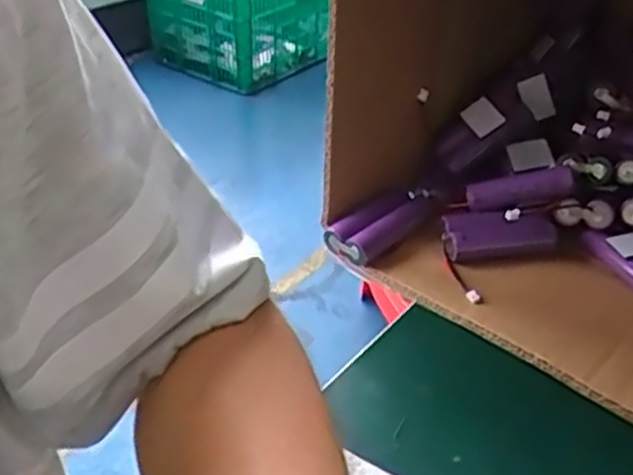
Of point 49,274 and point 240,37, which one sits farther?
point 240,37

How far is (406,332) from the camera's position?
398 mm

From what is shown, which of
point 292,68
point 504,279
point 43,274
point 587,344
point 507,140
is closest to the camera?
point 43,274

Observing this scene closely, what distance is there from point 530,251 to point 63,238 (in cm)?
29.2

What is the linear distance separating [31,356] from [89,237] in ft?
0.152

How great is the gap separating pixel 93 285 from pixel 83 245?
0.067 feet

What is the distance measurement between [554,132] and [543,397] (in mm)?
188

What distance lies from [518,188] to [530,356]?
0.112m

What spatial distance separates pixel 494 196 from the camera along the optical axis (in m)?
0.437

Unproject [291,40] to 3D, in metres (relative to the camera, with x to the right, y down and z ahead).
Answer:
(-0.081, -0.660, 2.404)

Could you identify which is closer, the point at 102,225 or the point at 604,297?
the point at 102,225

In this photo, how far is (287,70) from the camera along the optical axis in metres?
2.462

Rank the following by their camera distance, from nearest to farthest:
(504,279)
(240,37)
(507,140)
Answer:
(504,279), (507,140), (240,37)

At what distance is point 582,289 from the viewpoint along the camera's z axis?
16.16 inches

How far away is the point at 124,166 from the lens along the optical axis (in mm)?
257

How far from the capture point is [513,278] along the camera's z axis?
42.4 centimetres

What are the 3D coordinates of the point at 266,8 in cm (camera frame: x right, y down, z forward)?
(-15.7, -73.2, 230.3)

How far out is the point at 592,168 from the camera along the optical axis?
449 millimetres

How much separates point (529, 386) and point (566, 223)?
121mm

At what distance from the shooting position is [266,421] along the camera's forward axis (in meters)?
0.257

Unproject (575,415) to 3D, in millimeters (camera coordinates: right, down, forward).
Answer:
(129, 89, 349)

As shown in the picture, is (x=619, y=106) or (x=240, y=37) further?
(x=240, y=37)

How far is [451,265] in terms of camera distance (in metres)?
0.431
